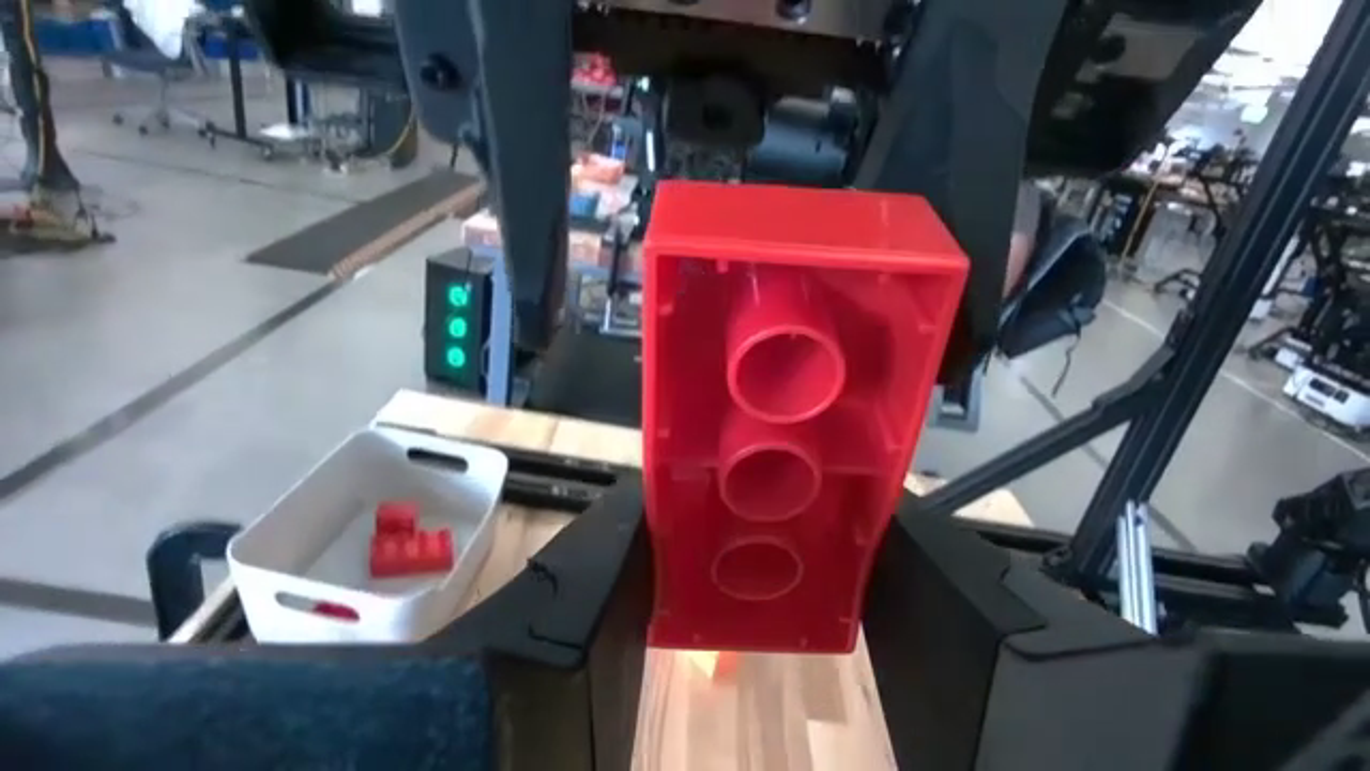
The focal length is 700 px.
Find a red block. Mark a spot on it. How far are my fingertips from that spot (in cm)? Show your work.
Where the fingertips would meet: at (753, 513), depth ≈ 11.0 cm
Red block: at (805, 279), depth ≈ 7.5 cm
Forward = object depth - fingertip depth = 7.5 - 11.0 = -3.5 cm
Right of the fingertips ≈ 0.2 cm
Down from the fingertips ≈ -3.1 cm
Distance = sqrt(forward^2 + right^2 + down^2) = sqrt((-3.5)^2 + 0.2^2 + (-3.1)^2) = 4.7 cm
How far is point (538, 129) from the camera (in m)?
0.111
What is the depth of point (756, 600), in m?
0.095
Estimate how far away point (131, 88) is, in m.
4.983
